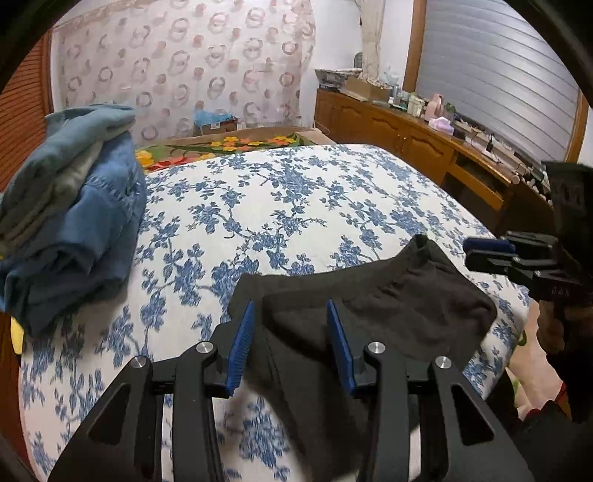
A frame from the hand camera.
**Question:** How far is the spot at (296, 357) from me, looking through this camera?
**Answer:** 13.7 centimetres.

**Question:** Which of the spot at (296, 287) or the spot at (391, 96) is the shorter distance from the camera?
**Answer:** The spot at (296, 287).

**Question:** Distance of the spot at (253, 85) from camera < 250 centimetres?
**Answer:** Yep.

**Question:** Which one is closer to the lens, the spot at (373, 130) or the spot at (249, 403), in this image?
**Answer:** The spot at (249, 403).

